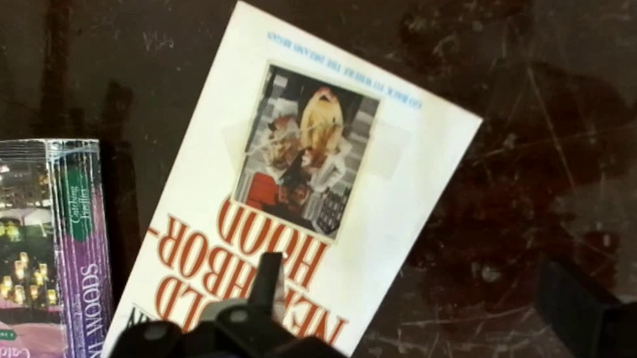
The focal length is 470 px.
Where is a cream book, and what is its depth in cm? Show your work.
Location: (322, 150)
Opposite edges: (169, 175), (391, 281)
Apparent span = √((391 − 169)² + (281 − 175)²) = 246 px
Actual span ≈ 11.4 cm
Depth = focal length × actual span / apparent span = 470 × 11.4 / 246 = 21.8 cm
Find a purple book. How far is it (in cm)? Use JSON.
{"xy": [11, 302], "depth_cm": 22.9}
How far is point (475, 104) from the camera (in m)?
0.18
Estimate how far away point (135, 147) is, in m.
0.23
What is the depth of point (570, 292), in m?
0.14
